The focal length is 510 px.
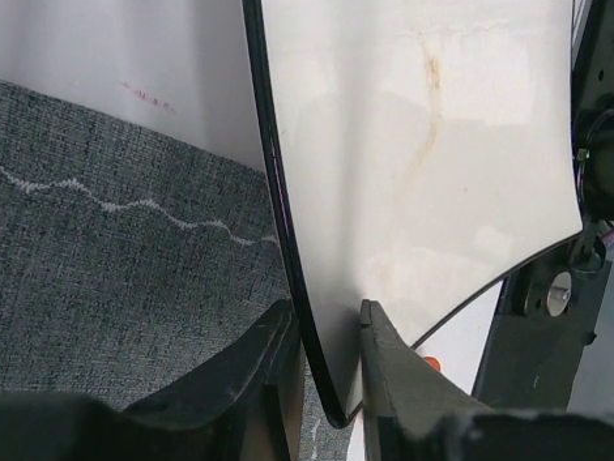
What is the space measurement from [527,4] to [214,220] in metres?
0.165

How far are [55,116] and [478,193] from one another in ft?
0.504

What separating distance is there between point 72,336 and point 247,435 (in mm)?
102

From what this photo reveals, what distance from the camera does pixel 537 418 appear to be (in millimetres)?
32

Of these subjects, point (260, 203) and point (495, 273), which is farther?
point (495, 273)

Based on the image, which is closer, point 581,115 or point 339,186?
point 339,186

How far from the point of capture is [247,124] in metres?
0.166

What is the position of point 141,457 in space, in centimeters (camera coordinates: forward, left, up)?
(3.9, 1.3, -1.7)

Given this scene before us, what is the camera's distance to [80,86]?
13.6cm

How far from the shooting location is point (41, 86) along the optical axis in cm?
13.1

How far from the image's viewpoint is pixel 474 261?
211 millimetres

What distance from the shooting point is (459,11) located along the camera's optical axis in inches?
7.43

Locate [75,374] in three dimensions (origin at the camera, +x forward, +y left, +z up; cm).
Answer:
(14.7, 6.5, -4.1)

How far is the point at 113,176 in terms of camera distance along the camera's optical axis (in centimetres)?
14.4

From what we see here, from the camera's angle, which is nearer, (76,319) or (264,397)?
(264,397)

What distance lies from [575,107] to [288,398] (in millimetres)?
263

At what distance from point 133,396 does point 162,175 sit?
6.9 centimetres

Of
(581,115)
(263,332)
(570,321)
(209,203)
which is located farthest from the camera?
(570,321)

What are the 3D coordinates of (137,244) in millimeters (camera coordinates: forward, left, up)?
(150, 48, -4)

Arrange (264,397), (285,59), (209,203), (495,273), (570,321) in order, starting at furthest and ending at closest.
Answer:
1. (570,321)
2. (495,273)
3. (209,203)
4. (285,59)
5. (264,397)

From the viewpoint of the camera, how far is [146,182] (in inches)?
5.89

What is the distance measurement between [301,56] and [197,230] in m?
0.061

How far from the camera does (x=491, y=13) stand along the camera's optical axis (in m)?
0.201
